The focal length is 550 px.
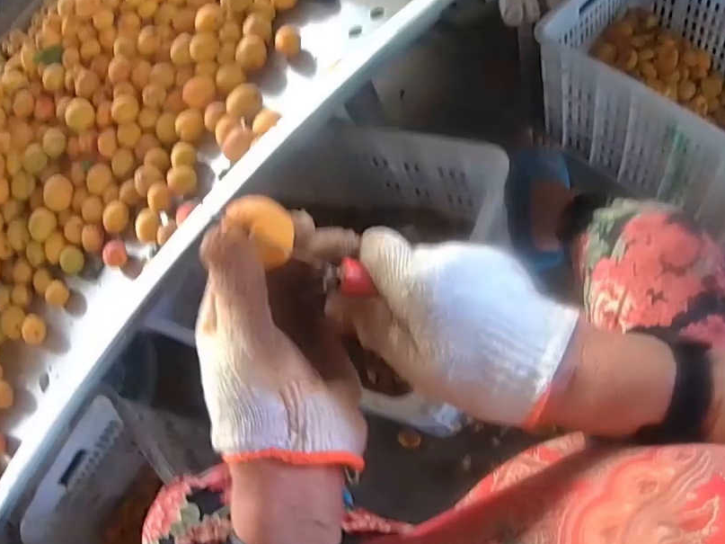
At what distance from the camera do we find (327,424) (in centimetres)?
25.8

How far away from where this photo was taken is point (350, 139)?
77.2 centimetres

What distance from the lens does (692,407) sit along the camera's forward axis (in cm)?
23.0

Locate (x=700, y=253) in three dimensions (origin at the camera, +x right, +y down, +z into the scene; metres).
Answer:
(0.295, -0.020, 0.420)

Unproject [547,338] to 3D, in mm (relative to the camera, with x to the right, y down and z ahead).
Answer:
(87, 31, 249)

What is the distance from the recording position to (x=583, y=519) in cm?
21.7

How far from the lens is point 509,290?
263 mm

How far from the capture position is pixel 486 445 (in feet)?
2.698

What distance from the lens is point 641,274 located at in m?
0.443

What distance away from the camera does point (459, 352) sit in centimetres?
24.7

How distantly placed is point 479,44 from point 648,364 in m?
1.132

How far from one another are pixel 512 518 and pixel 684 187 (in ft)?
2.402

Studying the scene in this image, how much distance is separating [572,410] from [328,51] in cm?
58.8

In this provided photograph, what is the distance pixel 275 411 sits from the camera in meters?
0.245

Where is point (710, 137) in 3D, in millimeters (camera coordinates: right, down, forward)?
(477, -197, 641)
